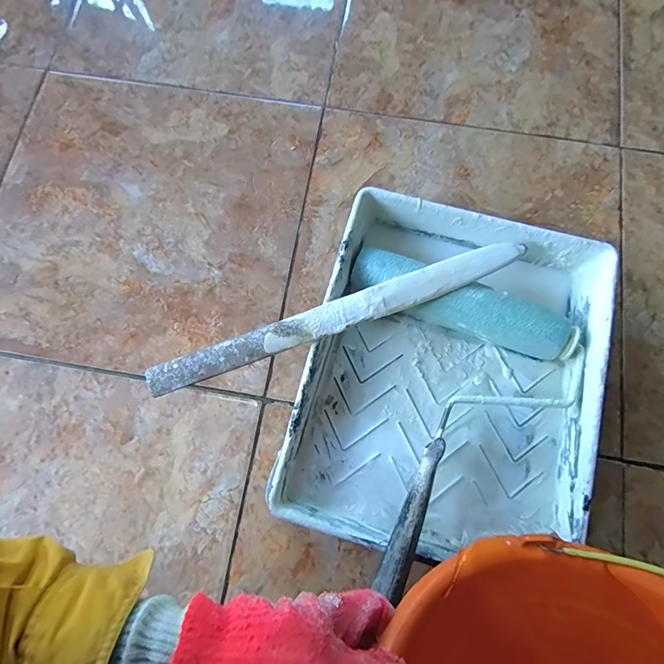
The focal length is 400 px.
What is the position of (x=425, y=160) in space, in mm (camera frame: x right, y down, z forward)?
(124, -227, 525)

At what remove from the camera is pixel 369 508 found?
38.7cm

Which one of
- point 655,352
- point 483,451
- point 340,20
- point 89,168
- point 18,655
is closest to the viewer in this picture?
point 18,655

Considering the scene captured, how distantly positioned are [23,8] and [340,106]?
1.680 ft

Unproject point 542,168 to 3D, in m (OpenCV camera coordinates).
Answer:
(0.276, -0.215, 0.521)

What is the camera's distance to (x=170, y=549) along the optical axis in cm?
41.6

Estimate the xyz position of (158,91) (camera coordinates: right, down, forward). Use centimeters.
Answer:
(-24.3, -33.7, 55.5)

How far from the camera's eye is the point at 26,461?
0.440 metres

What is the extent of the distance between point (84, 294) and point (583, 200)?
63.9 cm

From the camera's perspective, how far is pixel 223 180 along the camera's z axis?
20.46 inches

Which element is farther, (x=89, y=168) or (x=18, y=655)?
(x=89, y=168)

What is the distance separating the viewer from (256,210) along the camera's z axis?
50.6 cm

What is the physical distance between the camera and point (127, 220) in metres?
0.507

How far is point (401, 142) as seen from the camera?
53.2 centimetres

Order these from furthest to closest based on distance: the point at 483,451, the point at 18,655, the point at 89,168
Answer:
the point at 89,168, the point at 483,451, the point at 18,655

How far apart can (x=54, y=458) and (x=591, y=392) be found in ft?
1.866

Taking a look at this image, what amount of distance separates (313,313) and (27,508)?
375 millimetres

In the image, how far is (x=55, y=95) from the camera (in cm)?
55.9

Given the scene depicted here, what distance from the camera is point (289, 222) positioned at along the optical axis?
0.503m

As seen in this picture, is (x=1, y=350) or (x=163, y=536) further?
(x=1, y=350)

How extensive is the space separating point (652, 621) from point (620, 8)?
0.774 m

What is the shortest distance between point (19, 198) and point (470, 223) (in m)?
0.567

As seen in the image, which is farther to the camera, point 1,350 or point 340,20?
point 340,20
